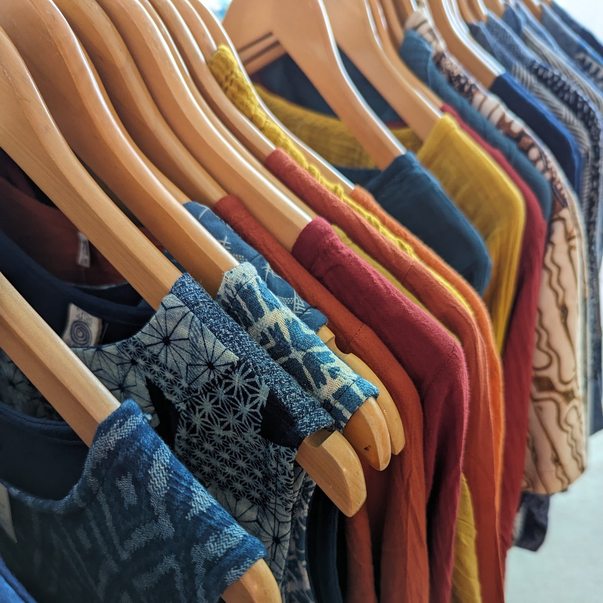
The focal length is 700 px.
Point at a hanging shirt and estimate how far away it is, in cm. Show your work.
Location: (472, 302)
Opposite edges: (356, 187), (499, 481)
Apparent size = √((499 − 356)² + (481 − 187)²) = 327 px
Actual size ≈ 17.7 cm
Distance = focal length × actual size ÷ apparent size = 700 × 17.7 ÷ 327 = 37.9 cm
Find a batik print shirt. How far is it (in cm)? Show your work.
Location: (550, 301)
Opposite edges: (423, 15), (579, 474)
Apparent size = √((579 − 423)² + (474 − 15)²) = 485 px
Actual size ≈ 32.8 cm
Distance = focal length × actual size ÷ apparent size = 700 × 32.8 ÷ 485 = 47.3 cm
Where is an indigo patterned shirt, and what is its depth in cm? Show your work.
Location: (258, 265)
Opposite edges: (189, 202), (320, 326)
Apparent size = √((320 − 189)² + (326 − 202)²) = 180 px
Actual size ≈ 8.7 cm
Distance = focal length × actual size ÷ apparent size = 700 × 8.7 ÷ 180 = 33.8 cm
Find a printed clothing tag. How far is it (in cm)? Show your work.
Location: (81, 328)
Opposite edges: (69, 304), (93, 345)
Apparent size = √((93 − 69)² + (345 − 304)²) = 48 px
Actual size ≈ 2.5 cm
Distance = focal length × actual size ÷ apparent size = 700 × 2.5 ÷ 48 = 36.5 cm
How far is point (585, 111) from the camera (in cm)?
52.3
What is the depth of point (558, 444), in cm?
48.6
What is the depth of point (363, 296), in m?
0.336
